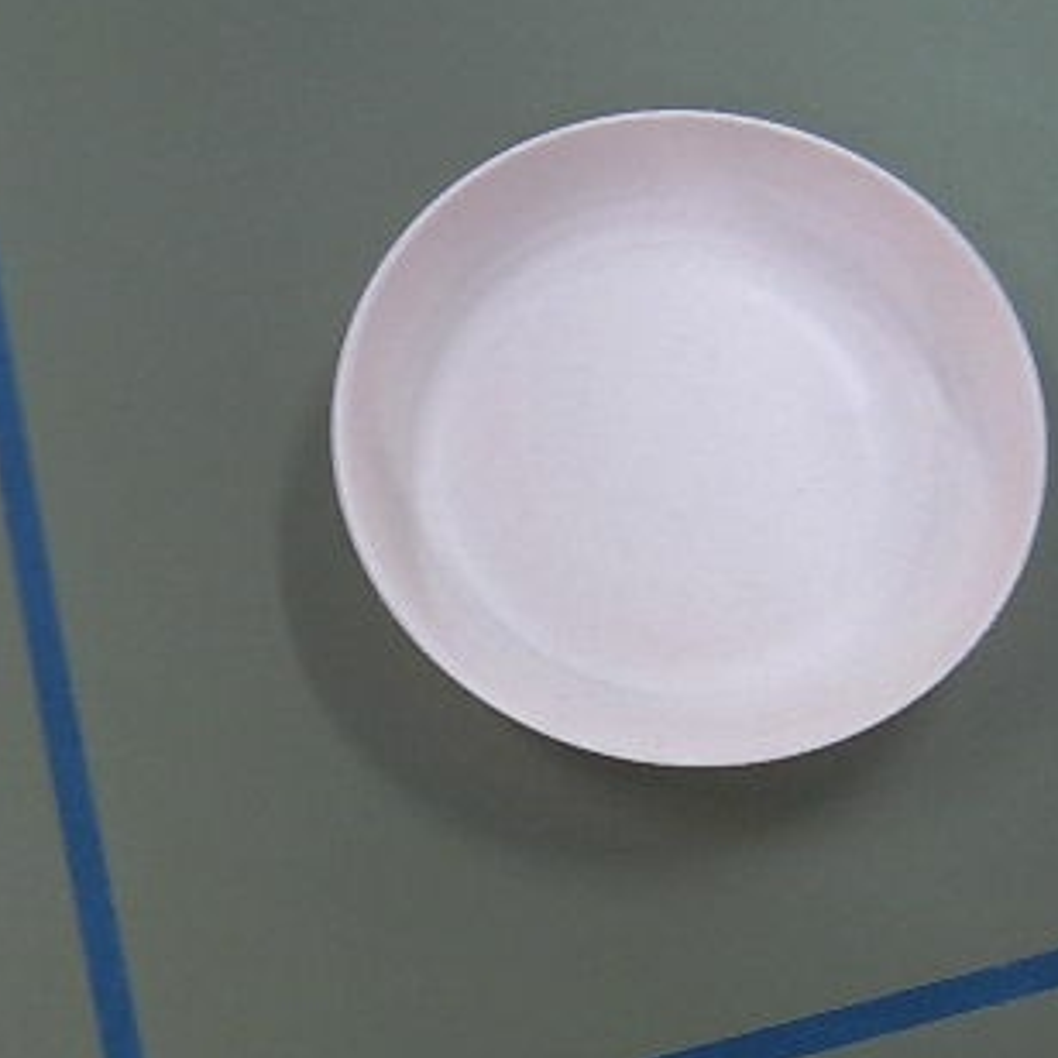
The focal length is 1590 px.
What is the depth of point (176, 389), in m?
0.477
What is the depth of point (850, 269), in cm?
48.1
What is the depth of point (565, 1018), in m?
0.434
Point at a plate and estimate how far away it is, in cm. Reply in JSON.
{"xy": [688, 407], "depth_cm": 47.6}
